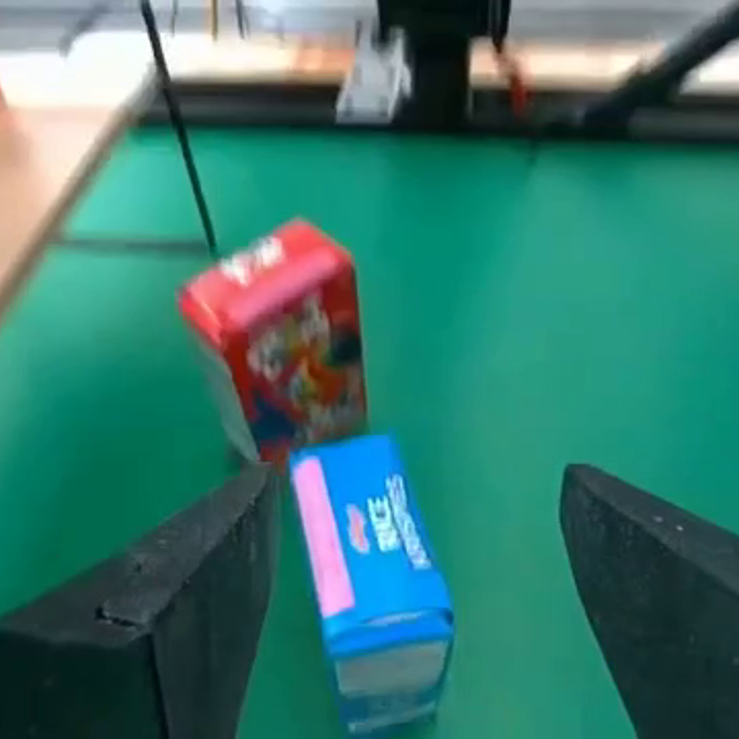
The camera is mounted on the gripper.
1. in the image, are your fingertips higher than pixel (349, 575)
yep
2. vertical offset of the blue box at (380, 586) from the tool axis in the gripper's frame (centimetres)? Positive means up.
-7.3
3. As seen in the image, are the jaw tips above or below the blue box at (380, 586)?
above
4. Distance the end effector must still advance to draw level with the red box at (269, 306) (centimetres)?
17.9
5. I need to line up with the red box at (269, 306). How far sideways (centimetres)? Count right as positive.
-5.0
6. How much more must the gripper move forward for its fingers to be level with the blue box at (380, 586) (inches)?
2.8
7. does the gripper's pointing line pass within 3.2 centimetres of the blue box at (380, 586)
nope
